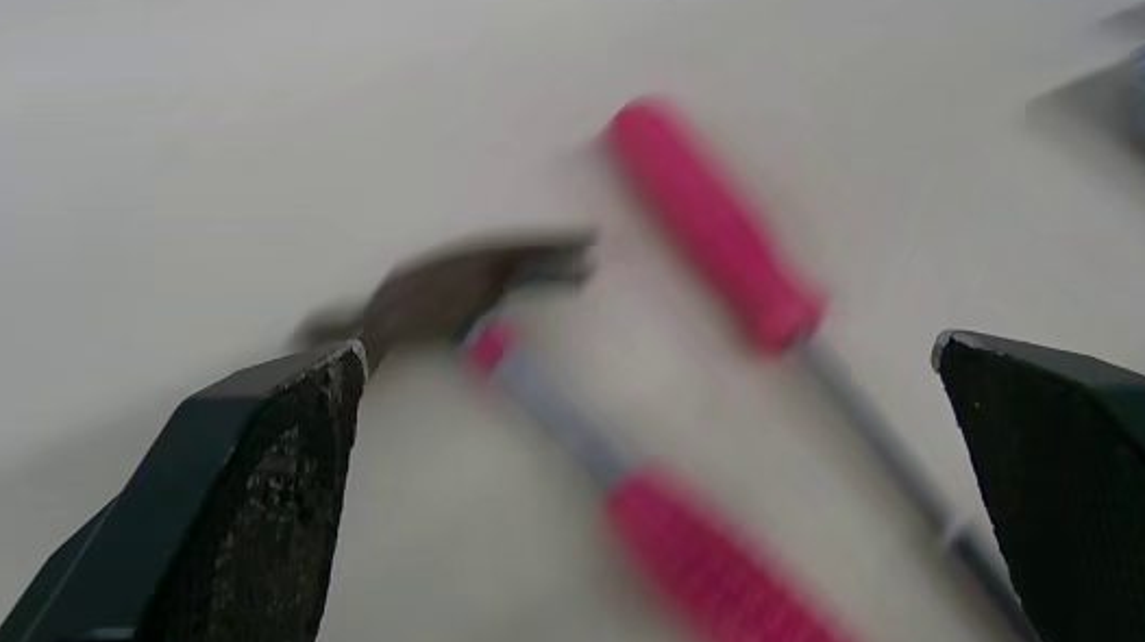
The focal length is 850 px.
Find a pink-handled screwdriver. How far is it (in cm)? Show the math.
Pixel: (762, 627)
Opposite edges: (686, 625), (757, 551)
Size in pixels = sqrt((757 - 686)^2 + (625 - 551)^2) = 103 px
Physical size: about 1.7 cm
Depth = focal length * physical size / size in pixels = 850 * 1.7 / 103 = 14.0 cm
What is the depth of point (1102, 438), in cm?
7.2
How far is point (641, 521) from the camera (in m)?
0.154
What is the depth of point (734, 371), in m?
0.183
